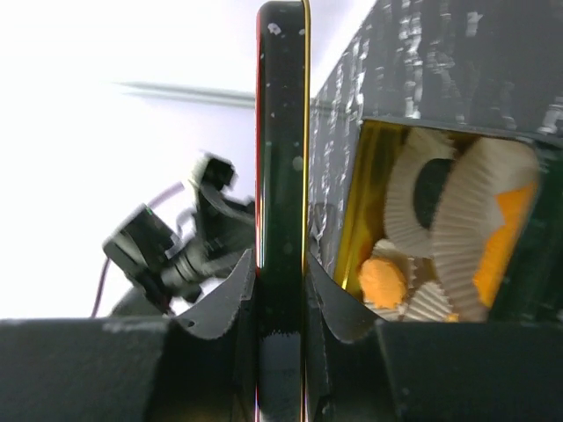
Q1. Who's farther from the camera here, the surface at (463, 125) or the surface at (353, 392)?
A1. surface at (463, 125)

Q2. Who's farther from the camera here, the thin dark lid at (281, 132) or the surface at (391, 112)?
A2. surface at (391, 112)

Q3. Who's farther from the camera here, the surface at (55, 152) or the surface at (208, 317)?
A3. surface at (55, 152)

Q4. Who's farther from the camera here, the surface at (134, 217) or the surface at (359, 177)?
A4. surface at (134, 217)

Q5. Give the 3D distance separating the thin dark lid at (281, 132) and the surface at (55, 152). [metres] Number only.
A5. 0.874

